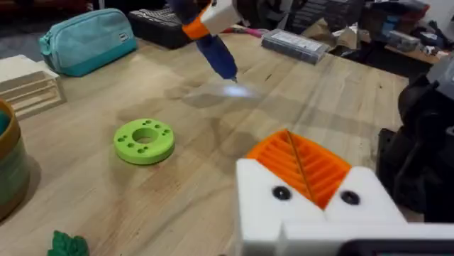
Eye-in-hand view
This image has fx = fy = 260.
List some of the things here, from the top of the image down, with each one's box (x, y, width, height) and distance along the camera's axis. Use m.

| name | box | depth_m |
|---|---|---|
| black case | [128, 8, 64, 41] | 0.683 |
| teal pencil case | [39, 9, 98, 67] | 0.522 |
| beige wooden box | [0, 55, 66, 64] | 0.419 |
| brown green pot | [0, 100, 30, 120] | 0.271 |
| green round disc | [114, 119, 61, 46] | 0.404 |

